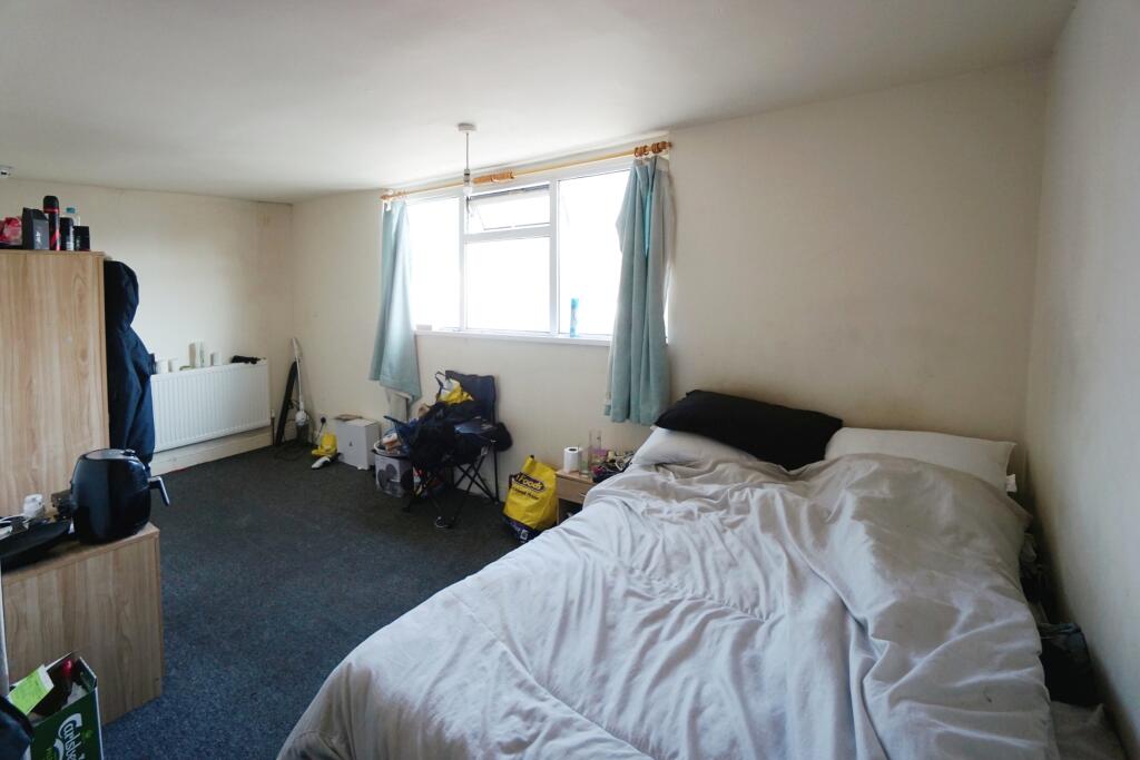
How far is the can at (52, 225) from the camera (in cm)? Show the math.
Opposite edges: (51, 195), (51, 250)
True size ≈ 22.4 cm
Size in pixels = 250 − 195 = 55 px
Focal length ≈ 470 px
Distance from the camera = focal length × true size ÷ size in pixels = 470 × 22.4 ÷ 55 = 191.4 cm
